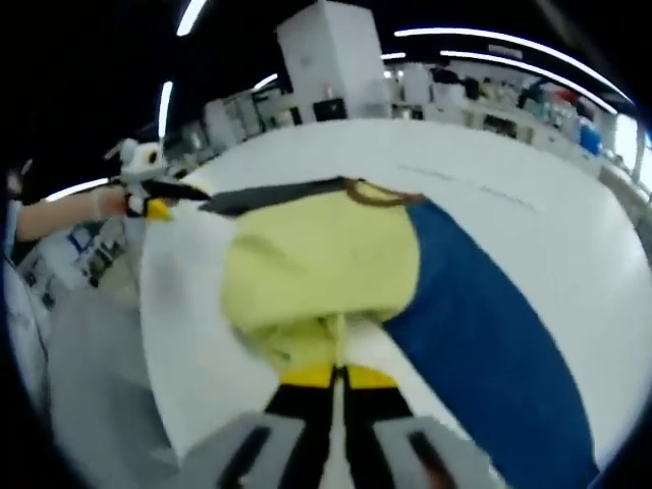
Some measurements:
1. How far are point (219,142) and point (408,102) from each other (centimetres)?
497.7 cm
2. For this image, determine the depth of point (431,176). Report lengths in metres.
0.360 m
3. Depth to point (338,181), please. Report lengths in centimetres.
39.0 cm
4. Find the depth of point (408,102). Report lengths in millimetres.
1747 mm
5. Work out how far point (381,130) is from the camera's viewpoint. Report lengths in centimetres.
71.3 cm
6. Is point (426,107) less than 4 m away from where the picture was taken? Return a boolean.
true
